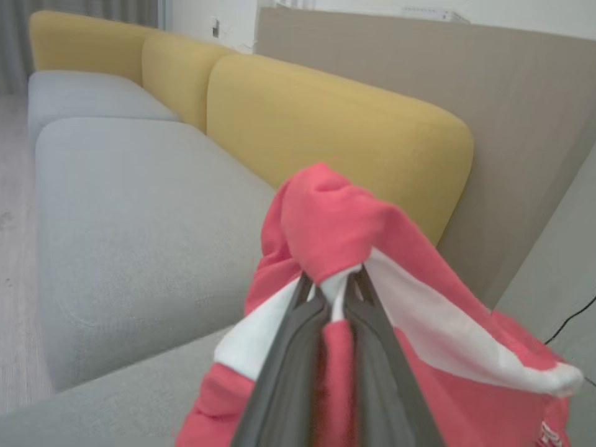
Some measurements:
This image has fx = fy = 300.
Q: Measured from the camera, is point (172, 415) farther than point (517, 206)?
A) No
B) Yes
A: A)
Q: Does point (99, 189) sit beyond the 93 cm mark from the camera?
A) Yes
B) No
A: B)
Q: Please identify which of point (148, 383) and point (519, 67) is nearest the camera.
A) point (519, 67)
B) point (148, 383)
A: B)
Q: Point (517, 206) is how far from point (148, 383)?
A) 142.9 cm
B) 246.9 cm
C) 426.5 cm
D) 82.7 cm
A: D)
